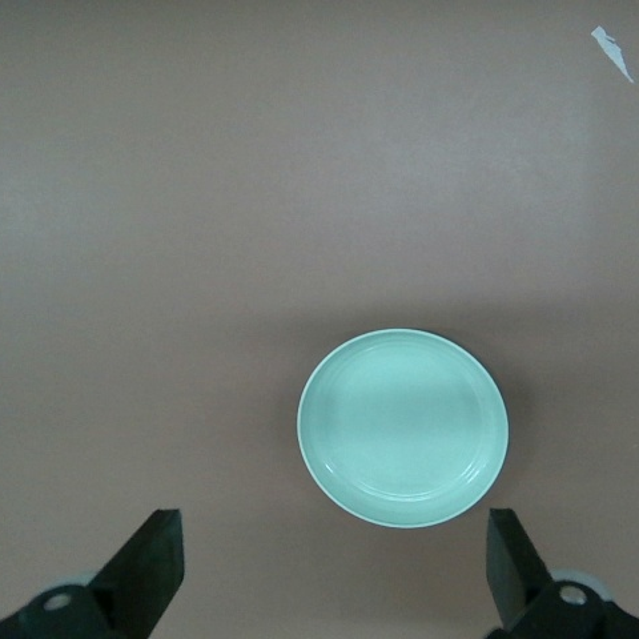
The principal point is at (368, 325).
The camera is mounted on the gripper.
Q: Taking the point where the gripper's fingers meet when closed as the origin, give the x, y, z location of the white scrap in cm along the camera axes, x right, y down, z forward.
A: (21.0, -29.5, 26.1)
